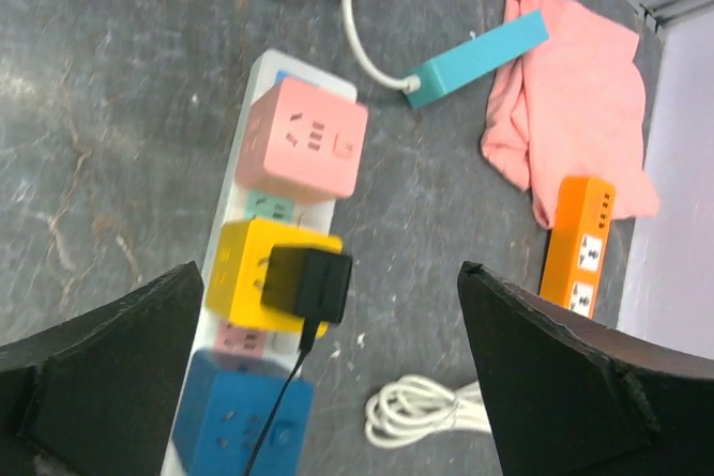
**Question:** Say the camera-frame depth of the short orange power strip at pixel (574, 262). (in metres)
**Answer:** 0.463

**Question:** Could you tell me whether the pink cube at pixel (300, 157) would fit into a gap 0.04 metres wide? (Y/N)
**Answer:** N

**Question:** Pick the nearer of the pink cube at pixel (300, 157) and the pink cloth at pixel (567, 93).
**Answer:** pink cube

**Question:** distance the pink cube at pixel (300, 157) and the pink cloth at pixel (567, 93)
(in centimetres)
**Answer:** 36.8

